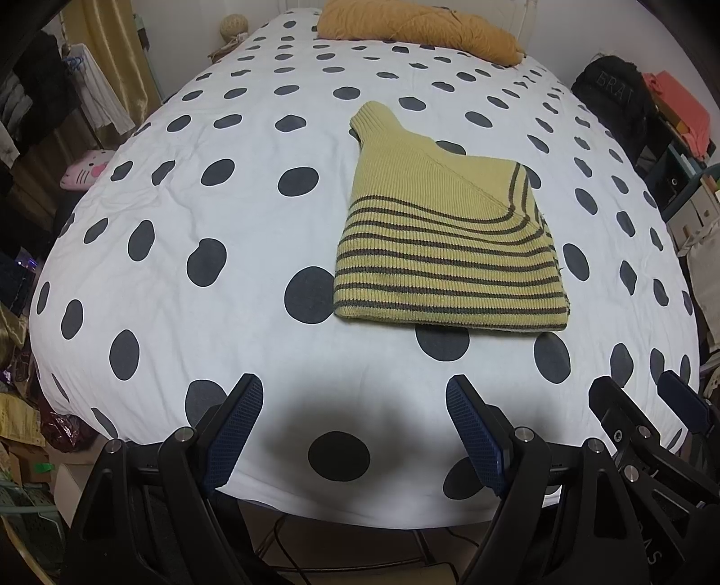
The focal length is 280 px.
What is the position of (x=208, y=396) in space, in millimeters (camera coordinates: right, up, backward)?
(-158, -101, -252)

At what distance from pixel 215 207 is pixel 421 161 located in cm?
30.4

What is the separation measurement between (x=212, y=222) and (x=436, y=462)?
0.393m

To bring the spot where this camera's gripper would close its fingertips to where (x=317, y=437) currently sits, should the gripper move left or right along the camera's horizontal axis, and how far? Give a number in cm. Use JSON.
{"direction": "left", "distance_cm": 3.9}

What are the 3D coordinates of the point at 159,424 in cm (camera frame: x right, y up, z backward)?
(-23.2, -14.4, -24.2)

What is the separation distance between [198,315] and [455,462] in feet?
1.068

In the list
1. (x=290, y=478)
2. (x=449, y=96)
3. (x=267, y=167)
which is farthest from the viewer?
(x=449, y=96)

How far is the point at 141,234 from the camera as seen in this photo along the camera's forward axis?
0.325 metres

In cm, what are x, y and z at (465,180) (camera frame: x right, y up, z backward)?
(16.0, 17.8, -35.7)

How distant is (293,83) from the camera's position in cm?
49.7

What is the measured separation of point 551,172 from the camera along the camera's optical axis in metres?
0.404

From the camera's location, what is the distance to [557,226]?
354 millimetres

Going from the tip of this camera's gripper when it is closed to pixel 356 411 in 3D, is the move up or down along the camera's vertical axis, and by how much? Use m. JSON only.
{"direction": "down", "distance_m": 0.075}

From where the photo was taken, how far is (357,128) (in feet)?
1.306

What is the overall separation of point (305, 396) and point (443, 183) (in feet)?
1.078

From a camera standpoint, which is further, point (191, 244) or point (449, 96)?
point (449, 96)

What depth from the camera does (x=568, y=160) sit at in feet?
1.409

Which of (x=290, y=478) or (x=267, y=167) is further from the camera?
(x=267, y=167)

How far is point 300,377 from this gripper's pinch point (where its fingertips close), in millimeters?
156

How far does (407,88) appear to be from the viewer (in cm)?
49.5

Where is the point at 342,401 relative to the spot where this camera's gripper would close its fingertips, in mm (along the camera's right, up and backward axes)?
(-14, -65, -135)

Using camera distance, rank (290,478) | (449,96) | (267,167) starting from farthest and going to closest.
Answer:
(449,96) → (267,167) → (290,478)

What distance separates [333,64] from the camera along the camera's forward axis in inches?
22.33

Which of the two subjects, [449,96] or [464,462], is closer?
[464,462]

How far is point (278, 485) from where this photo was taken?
23.6cm

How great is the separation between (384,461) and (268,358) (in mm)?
159

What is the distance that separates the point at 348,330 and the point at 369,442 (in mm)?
119
